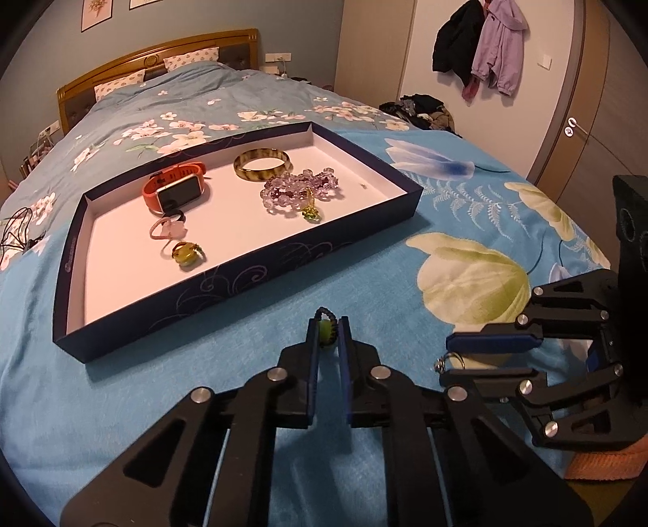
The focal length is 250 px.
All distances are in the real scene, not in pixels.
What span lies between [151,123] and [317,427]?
832 millimetres

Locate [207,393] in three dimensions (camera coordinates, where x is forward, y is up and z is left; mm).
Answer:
(64, -41, 37)

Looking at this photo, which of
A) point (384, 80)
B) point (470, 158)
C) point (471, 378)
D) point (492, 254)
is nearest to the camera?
point (471, 378)

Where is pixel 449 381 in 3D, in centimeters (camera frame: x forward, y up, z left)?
(11.3, -6.6, -6.7)

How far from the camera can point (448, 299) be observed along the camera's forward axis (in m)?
0.161

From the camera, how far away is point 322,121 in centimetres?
64.0

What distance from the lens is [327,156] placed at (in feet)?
0.937

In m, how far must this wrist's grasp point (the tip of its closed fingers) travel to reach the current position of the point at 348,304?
0.027

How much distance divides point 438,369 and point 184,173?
285mm

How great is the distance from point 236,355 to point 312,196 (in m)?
0.151

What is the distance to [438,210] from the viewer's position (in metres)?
0.234

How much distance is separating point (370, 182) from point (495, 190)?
206 millimetres

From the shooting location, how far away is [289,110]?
73.7cm

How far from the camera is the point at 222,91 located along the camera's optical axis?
94.6 centimetres

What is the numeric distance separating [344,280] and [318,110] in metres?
0.779

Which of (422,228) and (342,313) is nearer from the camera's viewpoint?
(342,313)

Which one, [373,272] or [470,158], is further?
[470,158]

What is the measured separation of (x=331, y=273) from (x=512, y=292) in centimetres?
15.6

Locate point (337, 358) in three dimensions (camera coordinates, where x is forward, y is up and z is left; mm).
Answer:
(128, -53, -6)

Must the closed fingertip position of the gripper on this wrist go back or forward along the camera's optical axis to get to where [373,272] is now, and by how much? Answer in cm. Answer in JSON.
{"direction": "forward", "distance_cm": 4.0}

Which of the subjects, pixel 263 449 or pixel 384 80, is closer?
pixel 263 449

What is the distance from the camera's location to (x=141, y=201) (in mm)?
201

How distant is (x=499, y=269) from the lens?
18.5 centimetres

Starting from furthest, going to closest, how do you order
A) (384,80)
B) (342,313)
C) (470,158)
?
(384,80) > (470,158) > (342,313)

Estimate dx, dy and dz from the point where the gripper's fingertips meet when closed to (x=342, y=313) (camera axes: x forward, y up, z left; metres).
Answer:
(0.017, 0.004, -0.010)

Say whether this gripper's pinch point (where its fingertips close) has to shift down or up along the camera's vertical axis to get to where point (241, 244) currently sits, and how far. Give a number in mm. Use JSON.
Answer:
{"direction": "up", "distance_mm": 47}

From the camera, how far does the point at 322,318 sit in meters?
0.144
